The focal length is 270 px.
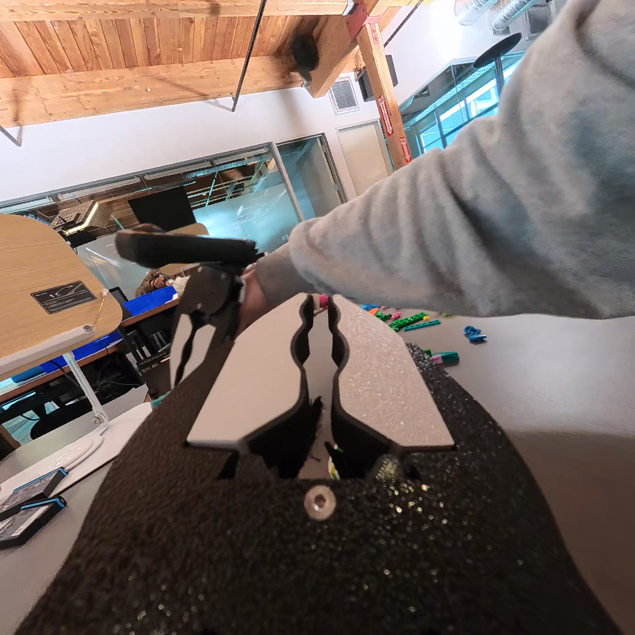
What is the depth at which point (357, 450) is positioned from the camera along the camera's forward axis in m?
0.07

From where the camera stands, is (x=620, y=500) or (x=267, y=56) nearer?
(x=620, y=500)

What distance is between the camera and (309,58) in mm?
3675

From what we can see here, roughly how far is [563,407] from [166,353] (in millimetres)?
676

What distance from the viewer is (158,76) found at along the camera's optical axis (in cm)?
321.8

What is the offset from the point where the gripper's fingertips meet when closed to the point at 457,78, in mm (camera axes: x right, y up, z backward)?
(2284, 3878, -4191)

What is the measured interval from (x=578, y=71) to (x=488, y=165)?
0.143 ft

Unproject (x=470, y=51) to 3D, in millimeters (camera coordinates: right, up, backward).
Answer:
(2229, 3873, -3873)

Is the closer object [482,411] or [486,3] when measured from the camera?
[482,411]

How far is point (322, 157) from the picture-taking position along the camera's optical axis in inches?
177.11

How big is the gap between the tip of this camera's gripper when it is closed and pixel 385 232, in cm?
9.1

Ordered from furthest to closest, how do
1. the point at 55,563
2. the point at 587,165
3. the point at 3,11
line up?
the point at 3,11 > the point at 55,563 > the point at 587,165

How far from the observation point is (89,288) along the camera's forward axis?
1.491 ft

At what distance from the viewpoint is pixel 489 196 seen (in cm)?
15.1

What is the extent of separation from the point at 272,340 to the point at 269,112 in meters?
4.92

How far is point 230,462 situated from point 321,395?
0.25m

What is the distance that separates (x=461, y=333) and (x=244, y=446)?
1.030ft

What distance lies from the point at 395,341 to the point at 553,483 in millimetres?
132

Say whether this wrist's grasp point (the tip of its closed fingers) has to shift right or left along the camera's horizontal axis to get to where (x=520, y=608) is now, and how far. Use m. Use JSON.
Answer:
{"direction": "right", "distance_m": 0.029}

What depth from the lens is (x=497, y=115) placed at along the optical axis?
150 mm

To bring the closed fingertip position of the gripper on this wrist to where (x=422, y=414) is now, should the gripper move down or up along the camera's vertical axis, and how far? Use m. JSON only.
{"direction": "down", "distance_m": 0.035}

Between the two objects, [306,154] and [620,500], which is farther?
[306,154]

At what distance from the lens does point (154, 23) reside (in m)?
2.73

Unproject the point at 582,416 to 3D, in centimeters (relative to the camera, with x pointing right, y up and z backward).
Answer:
(16.7, -6.2, -16.7)

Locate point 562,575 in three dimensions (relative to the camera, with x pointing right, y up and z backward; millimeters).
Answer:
(41, -43, -44)

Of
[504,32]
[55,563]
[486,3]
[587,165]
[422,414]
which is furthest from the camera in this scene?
[504,32]

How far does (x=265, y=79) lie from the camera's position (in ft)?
12.38
